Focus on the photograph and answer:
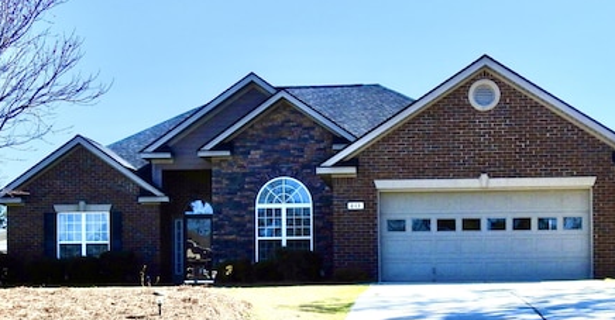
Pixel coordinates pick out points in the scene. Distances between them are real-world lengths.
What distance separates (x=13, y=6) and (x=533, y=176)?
13181mm

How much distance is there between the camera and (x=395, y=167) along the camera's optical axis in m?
22.0

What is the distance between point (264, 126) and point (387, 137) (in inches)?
176

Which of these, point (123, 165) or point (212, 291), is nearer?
point (212, 291)

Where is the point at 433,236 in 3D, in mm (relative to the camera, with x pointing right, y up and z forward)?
(3132, -1892, 21947)

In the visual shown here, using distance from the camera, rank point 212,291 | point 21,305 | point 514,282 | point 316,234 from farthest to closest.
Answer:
point 316,234, point 514,282, point 212,291, point 21,305

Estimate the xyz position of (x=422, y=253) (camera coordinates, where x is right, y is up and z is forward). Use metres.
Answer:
(2.85, -2.31, 21.95)

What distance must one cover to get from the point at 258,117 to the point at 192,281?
6118mm

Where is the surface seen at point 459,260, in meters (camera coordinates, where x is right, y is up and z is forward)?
(3.74, -2.47, 21.79)

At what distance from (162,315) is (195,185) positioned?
53.3ft

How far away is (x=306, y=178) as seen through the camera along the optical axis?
25.0 metres

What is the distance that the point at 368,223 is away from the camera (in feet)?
72.6

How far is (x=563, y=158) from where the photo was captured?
21.8m

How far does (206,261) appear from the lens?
2843 centimetres

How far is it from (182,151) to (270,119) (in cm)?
367

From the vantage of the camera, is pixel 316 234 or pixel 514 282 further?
pixel 316 234

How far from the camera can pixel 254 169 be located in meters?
25.1

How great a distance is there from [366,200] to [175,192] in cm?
823

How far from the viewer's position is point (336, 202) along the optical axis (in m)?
22.2

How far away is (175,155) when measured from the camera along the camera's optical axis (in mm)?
27422

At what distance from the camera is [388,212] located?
22.2 m

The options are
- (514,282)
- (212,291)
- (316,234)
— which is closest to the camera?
(212,291)

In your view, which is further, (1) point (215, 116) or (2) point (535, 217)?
(1) point (215, 116)
